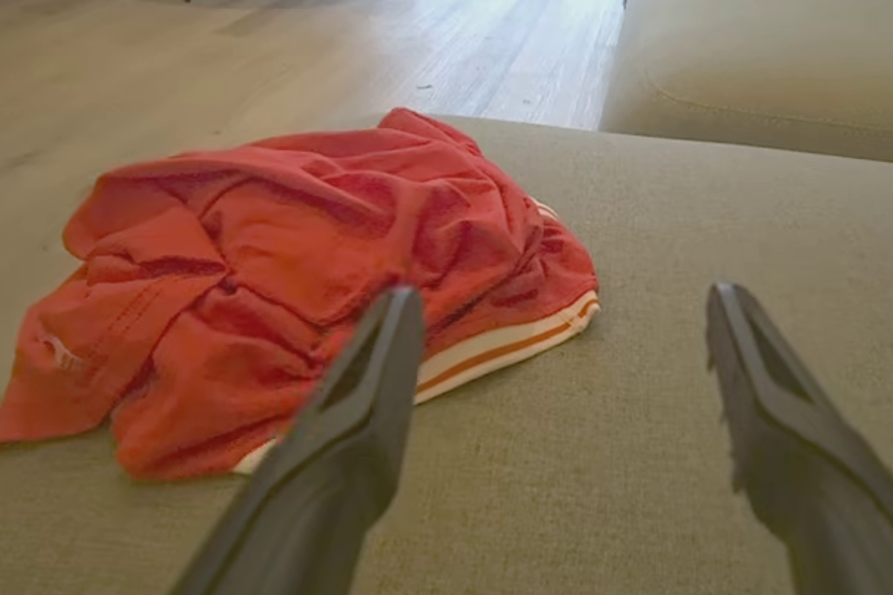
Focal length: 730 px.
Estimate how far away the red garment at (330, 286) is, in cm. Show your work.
Actual span ≈ 22.6 cm
Edge pixels: (17, 353), (572, 236)
Span in the image = √((572 − 17)² + (353 − 236)²) = 567 px
Depth = focal length × actual span ÷ span in the image = 730 × 22.6 ÷ 567 = 29.1 cm
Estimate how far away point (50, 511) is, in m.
0.234
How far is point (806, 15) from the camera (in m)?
0.907
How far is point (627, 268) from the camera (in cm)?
35.2
